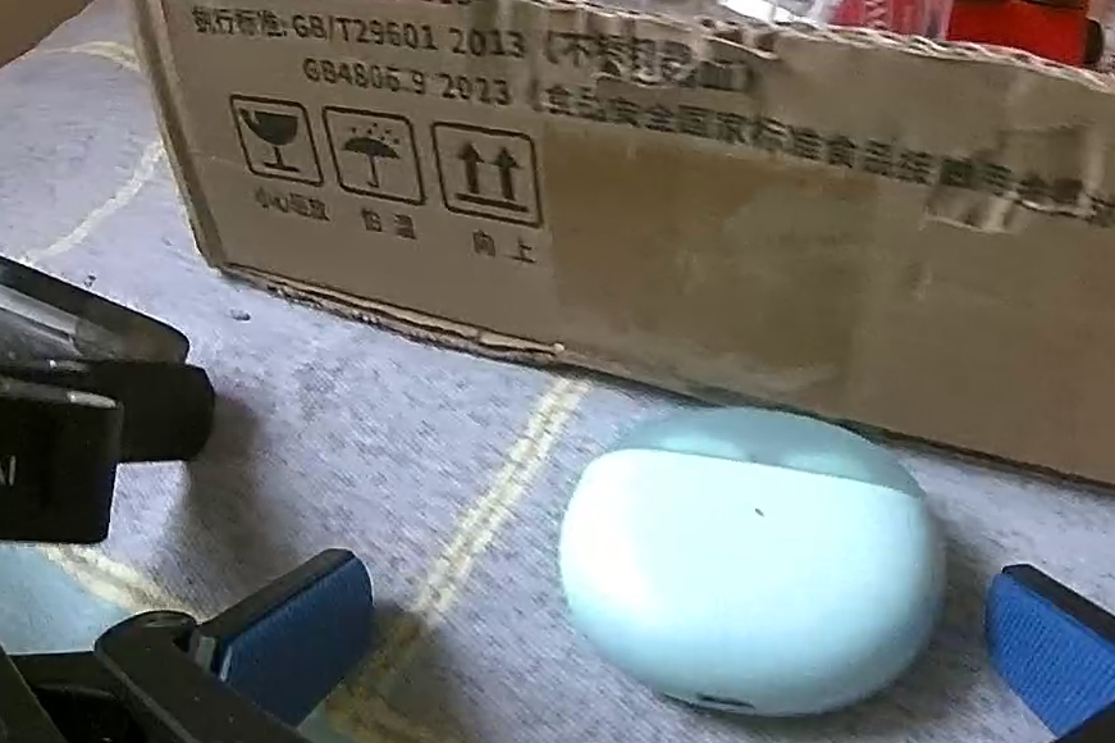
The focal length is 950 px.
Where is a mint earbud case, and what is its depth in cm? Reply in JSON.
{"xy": [754, 557], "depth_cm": 13.3}
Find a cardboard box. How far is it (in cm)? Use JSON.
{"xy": [844, 288], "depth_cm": 15.1}
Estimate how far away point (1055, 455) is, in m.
0.159
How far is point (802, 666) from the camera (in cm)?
12.5
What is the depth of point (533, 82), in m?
0.143
